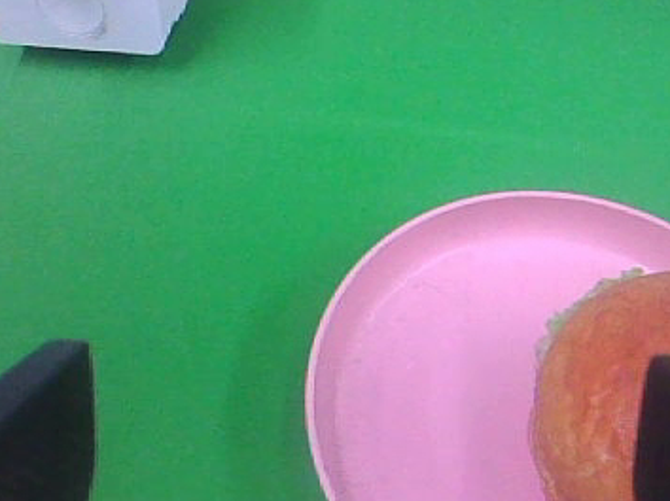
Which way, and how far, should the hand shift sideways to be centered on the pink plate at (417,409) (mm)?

Right 21 millimeters

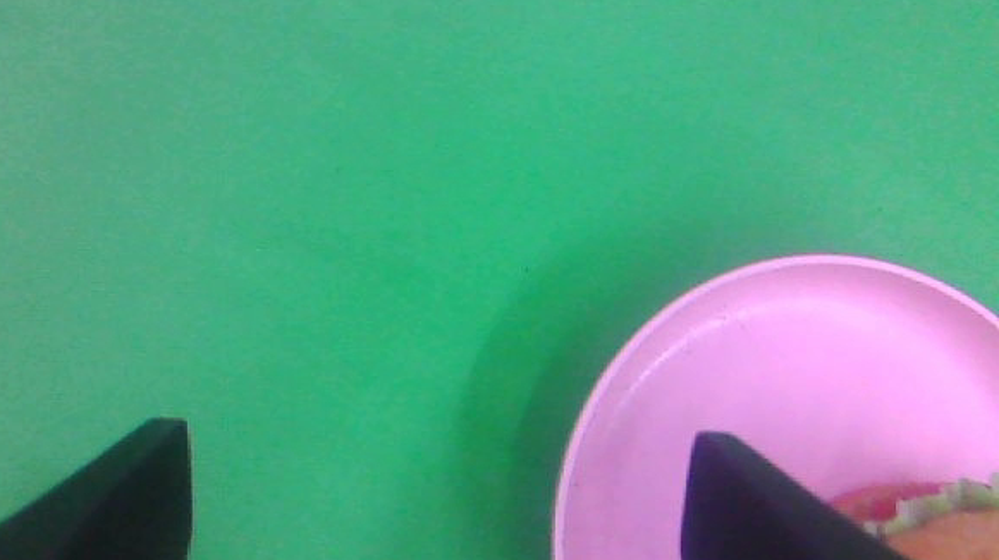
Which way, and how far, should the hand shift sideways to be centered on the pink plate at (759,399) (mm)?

Right 118 millimeters

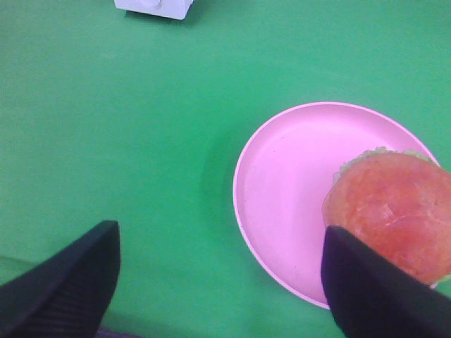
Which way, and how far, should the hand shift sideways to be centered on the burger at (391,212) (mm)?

Right 119 millimeters

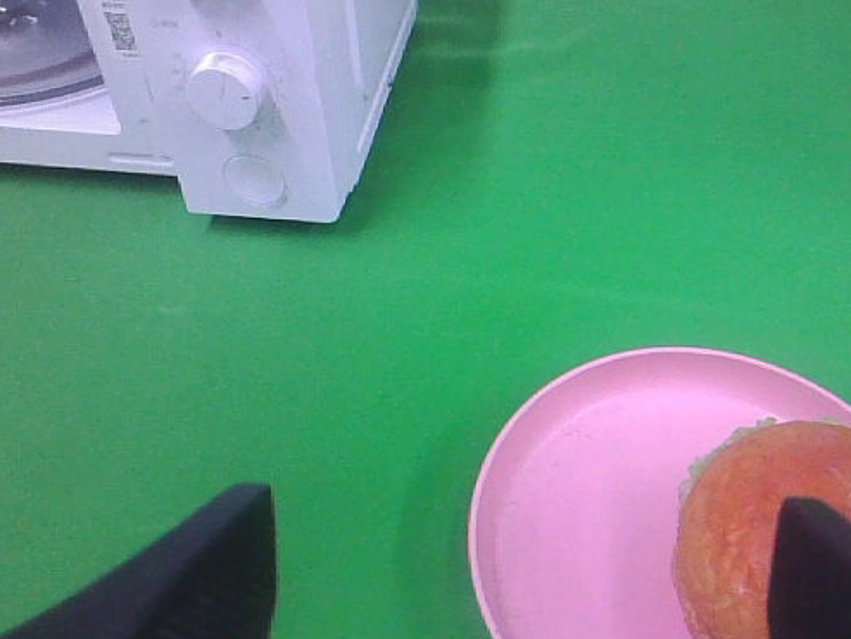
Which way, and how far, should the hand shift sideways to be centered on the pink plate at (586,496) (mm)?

Right 30 millimeters

